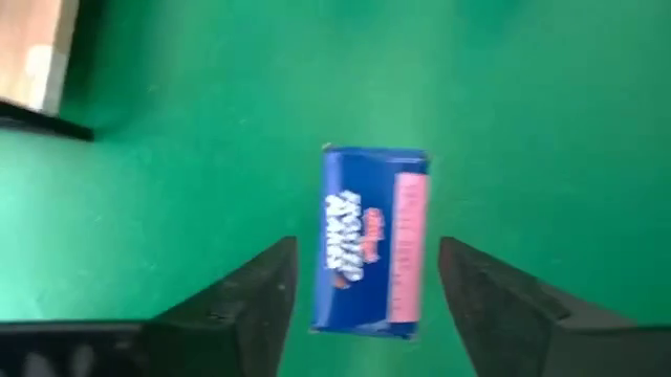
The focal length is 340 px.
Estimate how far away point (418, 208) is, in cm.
13.4
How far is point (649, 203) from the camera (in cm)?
25.1
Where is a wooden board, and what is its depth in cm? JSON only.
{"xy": [36, 20], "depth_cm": 22.3}
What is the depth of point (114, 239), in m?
0.257
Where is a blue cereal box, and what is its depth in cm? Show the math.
Location: (375, 179)
Edge pixels: (364, 334), (377, 149)
Apparent span = sqrt((377 - 364)**2 + (334 - 149)**2) = 185 px
Actual span ~ 7.2 cm
Depth = focal length * actual span / apparent span = 340 * 7.2 / 185 = 13.2 cm
